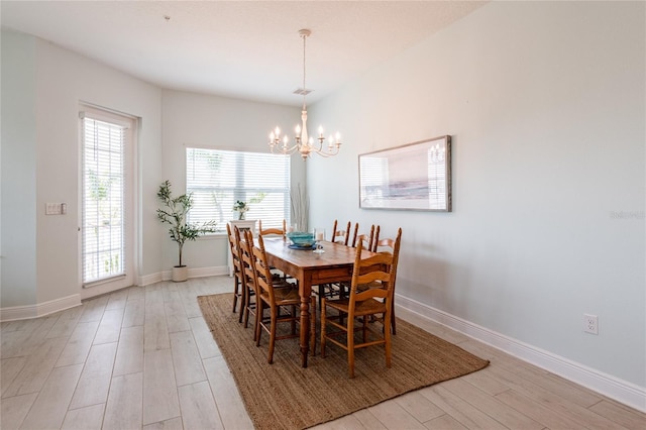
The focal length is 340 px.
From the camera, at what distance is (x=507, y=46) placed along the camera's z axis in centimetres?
277

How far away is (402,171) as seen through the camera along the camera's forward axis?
12.6ft

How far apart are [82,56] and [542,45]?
15.8ft

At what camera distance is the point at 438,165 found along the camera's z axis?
338 cm

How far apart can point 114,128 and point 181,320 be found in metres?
2.91

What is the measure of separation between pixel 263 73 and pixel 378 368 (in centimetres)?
387

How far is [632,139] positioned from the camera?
2.06m

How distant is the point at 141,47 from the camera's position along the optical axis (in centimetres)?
380

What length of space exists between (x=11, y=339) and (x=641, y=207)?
4.93m

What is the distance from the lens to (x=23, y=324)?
3371 millimetres

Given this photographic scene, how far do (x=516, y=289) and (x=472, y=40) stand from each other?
7.28 ft

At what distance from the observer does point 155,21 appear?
10.6ft

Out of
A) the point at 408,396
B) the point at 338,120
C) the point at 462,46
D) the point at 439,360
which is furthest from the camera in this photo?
the point at 338,120

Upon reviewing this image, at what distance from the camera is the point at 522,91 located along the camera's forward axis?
2.66 metres

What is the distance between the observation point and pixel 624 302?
6.95 feet

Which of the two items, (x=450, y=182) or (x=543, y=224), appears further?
(x=450, y=182)

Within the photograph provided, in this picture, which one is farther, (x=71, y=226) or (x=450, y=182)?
(x=71, y=226)

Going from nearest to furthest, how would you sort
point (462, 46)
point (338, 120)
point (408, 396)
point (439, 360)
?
1. point (408, 396)
2. point (439, 360)
3. point (462, 46)
4. point (338, 120)

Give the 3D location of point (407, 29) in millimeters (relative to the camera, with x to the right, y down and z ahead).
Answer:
(841, -1849, 3365)

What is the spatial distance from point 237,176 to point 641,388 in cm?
540

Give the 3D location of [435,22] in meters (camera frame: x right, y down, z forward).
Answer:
(1.08, -1.84, 3.23)

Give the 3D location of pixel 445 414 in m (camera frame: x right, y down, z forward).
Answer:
(0.72, 1.17, 1.98)
